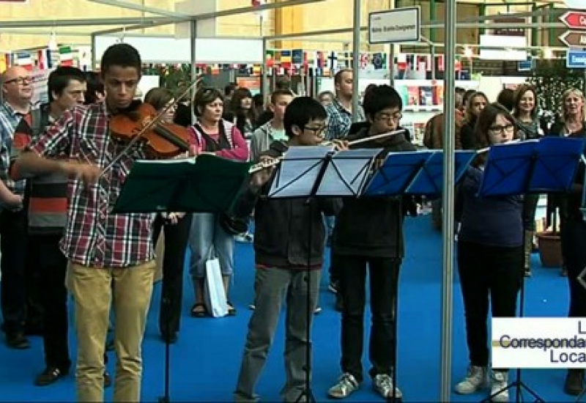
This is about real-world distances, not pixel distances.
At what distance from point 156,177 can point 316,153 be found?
2.53ft

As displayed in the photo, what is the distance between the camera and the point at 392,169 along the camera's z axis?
4219mm

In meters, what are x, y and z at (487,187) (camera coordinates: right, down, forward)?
(0.85, -0.06, 4.35)

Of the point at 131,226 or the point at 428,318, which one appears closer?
the point at 131,226

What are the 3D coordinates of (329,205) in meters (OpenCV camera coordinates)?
(0.17, 0.02, 4.59)

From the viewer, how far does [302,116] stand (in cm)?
444

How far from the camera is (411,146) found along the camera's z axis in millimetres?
4820

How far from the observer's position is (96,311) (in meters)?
3.73

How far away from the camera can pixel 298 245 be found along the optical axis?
442cm

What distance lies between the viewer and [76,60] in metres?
11.9

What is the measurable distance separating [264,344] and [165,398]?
522mm

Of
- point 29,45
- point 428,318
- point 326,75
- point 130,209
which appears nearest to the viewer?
point 130,209

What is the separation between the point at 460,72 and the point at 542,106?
2.70m

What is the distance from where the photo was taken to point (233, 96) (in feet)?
37.5

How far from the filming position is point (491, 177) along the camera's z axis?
4297mm

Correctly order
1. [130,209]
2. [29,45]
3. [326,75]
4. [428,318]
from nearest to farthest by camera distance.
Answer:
1. [130,209]
2. [428,318]
3. [326,75]
4. [29,45]

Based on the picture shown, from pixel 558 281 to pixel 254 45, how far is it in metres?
5.04

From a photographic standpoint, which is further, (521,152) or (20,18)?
(20,18)

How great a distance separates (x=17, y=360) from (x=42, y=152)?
2.33 meters

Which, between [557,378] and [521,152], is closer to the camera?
[521,152]

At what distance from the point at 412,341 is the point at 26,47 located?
43.9 ft

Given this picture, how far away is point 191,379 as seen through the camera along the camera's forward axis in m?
5.24

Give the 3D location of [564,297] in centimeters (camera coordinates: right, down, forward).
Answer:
(202, 71, 741)
